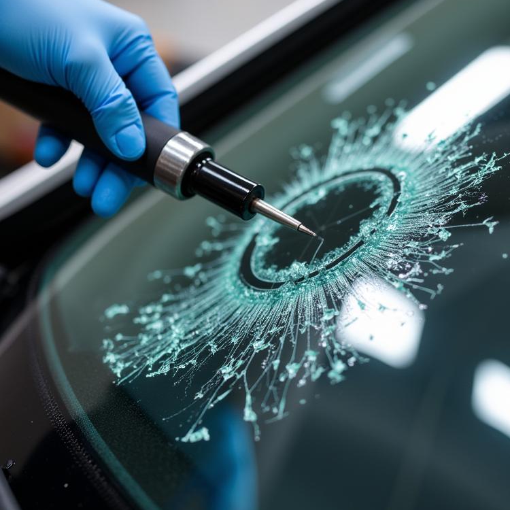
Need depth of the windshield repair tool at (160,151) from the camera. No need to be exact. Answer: 0.48m
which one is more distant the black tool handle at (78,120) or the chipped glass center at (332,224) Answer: the black tool handle
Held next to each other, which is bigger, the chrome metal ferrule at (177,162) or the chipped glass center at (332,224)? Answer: the chipped glass center
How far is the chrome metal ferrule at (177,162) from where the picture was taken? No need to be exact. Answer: 0.47m
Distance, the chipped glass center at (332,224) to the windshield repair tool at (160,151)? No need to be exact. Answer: 0.09m
